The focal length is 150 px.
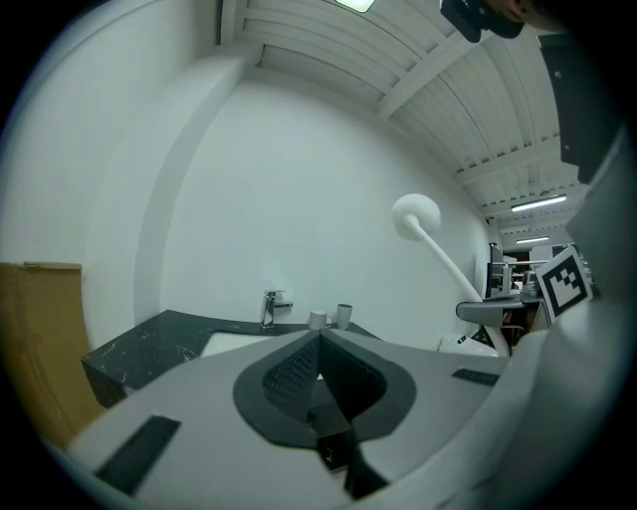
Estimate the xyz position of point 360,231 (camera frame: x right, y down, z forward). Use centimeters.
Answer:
(28.9, -16.8, 102.8)

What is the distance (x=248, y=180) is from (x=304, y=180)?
336 mm

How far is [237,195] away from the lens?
737mm

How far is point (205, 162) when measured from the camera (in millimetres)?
662

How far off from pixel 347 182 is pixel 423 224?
33.90 inches

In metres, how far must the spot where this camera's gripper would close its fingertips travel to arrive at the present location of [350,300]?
0.925

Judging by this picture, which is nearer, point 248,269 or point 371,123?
point 248,269

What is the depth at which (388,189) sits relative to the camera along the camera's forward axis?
116.3 centimetres

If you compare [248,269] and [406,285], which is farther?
[406,285]

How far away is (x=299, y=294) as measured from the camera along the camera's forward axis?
850mm

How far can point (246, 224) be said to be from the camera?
754 millimetres

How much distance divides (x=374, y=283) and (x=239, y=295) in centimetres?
89.3

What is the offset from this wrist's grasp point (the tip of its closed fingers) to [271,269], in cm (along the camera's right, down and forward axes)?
(-27.2, 2.3, 68.6)

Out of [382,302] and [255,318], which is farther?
[382,302]

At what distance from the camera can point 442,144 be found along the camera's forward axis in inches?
65.91

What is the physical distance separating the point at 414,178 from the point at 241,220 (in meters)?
1.665

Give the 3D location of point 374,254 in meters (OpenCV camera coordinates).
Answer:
(0.405, -0.007, 1.068)

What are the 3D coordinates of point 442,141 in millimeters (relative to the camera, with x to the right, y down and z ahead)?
(1943, -1800, 1637)

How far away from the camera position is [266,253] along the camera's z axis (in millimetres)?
790

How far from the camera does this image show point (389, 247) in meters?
1.129

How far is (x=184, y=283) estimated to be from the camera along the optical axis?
62.0 centimetres

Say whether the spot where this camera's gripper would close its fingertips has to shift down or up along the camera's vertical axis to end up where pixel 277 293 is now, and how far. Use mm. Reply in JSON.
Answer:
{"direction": "down", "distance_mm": 158}

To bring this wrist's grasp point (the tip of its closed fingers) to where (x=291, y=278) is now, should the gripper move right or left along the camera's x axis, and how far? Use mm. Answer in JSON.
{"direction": "left", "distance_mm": 169}

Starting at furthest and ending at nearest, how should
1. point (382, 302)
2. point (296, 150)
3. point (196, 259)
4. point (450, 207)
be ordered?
point (450, 207) > point (382, 302) > point (296, 150) > point (196, 259)

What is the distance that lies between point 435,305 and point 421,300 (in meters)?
0.342

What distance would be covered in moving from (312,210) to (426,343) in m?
1.850

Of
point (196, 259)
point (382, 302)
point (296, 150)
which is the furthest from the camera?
point (382, 302)
